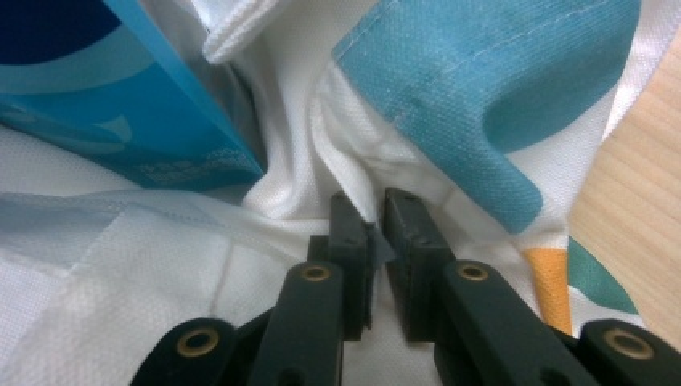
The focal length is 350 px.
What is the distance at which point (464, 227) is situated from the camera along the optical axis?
101mm

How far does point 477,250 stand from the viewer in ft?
0.343

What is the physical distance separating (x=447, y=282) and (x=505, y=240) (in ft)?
0.132

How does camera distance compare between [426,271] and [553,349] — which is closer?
[553,349]

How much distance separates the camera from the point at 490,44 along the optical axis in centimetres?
9.1

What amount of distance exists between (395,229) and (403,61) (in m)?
0.045

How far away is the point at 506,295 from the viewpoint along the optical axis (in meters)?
0.063

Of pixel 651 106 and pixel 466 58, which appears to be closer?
pixel 466 58

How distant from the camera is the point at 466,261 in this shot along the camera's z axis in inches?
2.90

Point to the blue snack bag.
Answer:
(121, 97)

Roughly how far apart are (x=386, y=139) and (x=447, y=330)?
0.147 ft

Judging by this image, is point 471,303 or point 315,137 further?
point 315,137

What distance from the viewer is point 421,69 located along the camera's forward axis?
3.63 inches

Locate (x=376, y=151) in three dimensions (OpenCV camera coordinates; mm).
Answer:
(9, -10, 88)

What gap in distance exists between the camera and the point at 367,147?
88 millimetres

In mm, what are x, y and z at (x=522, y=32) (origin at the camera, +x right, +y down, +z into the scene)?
(48, -42, 90)

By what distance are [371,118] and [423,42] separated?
0.090 ft

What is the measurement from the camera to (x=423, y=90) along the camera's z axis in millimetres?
93
